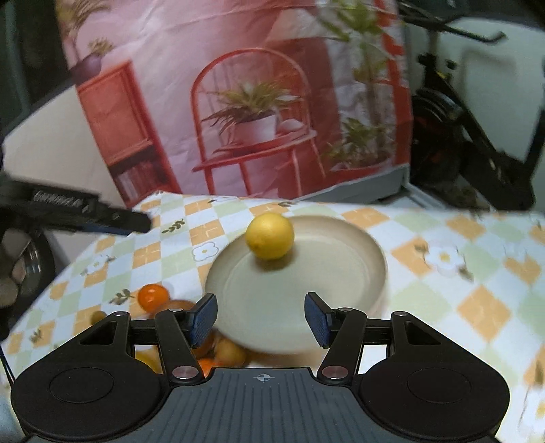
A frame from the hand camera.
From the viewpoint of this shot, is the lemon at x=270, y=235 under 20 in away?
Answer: Yes
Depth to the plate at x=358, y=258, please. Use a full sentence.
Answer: The estimated depth of the plate at x=358, y=258 from the camera is 10.8 in.
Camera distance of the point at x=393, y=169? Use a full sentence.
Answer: The point at x=393, y=169 is at a depth of 41.5 in.
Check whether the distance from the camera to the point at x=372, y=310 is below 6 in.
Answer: No
